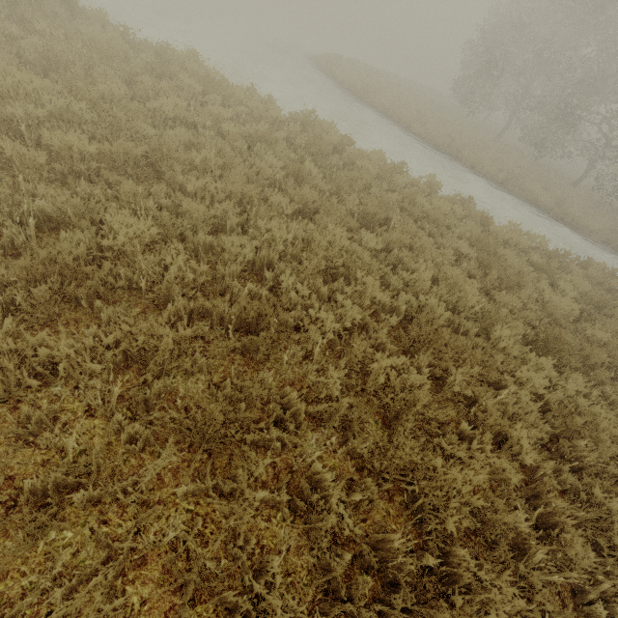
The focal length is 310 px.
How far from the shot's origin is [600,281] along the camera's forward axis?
9.21m

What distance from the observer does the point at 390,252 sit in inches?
254

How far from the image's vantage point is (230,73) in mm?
12984

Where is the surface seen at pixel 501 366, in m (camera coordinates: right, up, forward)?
(3.01, -0.90, 4.83)

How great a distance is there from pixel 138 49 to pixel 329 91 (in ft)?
35.7

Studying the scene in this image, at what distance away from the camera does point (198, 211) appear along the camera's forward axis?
4582 millimetres

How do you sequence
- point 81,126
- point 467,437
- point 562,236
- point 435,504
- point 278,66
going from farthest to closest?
point 278,66 > point 562,236 > point 81,126 > point 467,437 > point 435,504

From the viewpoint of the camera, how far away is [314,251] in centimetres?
493

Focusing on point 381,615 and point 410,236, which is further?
point 410,236

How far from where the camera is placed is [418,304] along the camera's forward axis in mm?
5234

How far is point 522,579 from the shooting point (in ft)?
9.50

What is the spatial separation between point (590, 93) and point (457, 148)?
9744 mm

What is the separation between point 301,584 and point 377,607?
589 mm

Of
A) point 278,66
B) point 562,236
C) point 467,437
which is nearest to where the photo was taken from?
point 467,437

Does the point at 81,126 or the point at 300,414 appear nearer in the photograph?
the point at 300,414

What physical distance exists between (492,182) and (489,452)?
53.9 feet

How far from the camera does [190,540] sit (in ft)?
7.72

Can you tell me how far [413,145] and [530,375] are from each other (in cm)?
1441

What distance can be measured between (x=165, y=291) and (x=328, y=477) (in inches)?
107

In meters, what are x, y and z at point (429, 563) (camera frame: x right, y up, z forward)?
(1.03, -2.17, 2.64)

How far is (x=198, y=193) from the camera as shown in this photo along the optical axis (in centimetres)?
499

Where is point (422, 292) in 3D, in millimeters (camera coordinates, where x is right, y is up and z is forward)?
(1952, 291, 5316)

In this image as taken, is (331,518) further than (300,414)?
No
